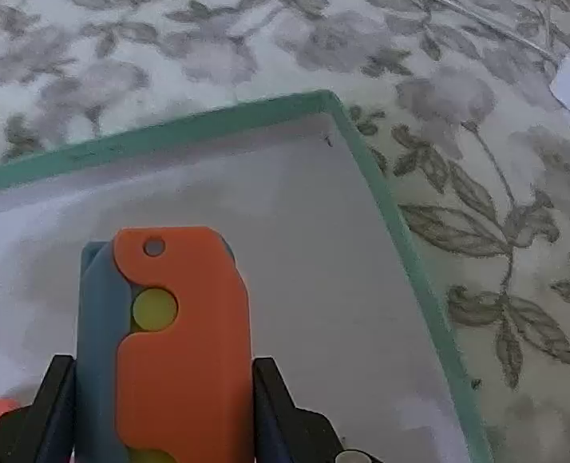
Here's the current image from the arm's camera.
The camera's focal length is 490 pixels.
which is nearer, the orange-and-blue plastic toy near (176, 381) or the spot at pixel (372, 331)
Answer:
The orange-and-blue plastic toy near (176, 381) is closest.
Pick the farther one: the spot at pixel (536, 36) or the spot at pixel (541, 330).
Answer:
The spot at pixel (536, 36) is more distant.
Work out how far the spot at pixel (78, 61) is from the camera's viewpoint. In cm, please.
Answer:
Maybe 28.2 cm.
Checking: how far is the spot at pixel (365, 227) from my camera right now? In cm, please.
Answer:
It's 22.5 cm away.
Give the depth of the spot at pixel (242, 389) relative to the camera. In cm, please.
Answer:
Around 10.4 cm.
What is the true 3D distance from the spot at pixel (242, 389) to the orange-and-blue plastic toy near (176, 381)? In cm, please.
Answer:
Around 1.5 cm, point to point.
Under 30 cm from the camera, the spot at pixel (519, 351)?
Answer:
yes
